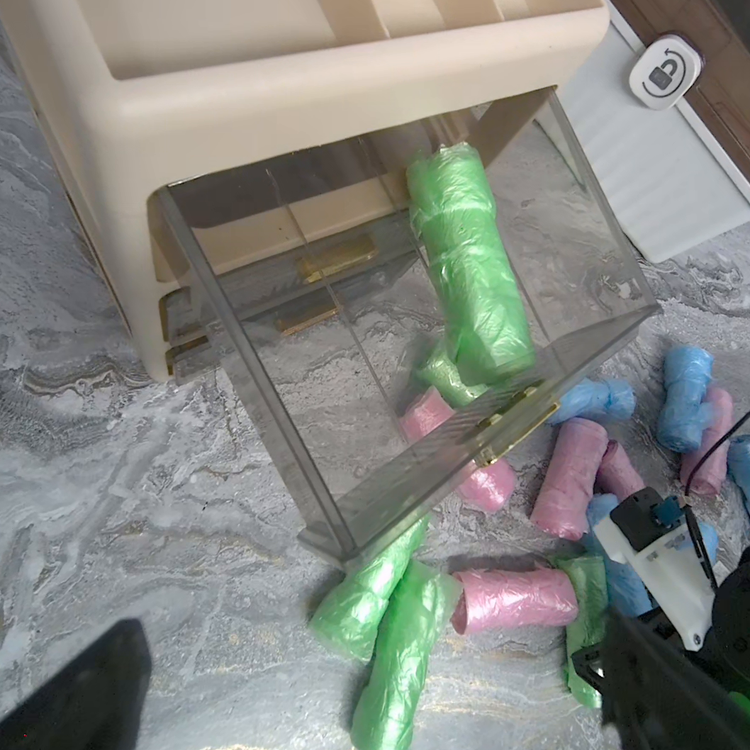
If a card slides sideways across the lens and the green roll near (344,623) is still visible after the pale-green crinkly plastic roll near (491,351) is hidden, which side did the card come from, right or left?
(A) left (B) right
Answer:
(B) right
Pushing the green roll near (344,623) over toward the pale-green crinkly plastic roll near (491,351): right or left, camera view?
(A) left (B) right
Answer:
(B) right
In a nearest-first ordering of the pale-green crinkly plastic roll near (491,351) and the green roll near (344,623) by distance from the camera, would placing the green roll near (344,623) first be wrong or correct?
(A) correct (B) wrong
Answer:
(B) wrong
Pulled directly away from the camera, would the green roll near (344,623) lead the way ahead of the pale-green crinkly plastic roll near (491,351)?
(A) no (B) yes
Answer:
(B) yes
